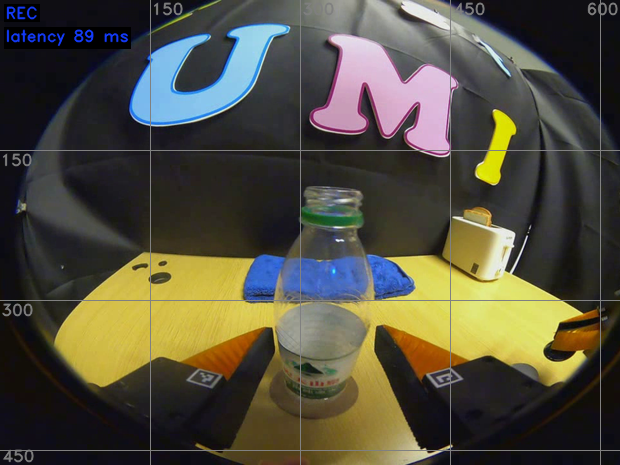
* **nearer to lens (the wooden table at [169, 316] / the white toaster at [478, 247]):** The wooden table
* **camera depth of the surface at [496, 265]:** 40 centimetres
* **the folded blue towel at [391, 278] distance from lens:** 40 centimetres
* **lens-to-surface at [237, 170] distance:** 37 centimetres
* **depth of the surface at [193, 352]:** 19 centimetres
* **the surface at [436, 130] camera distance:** 37 centimetres
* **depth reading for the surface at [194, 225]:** 41 centimetres
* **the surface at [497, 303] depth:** 31 centimetres
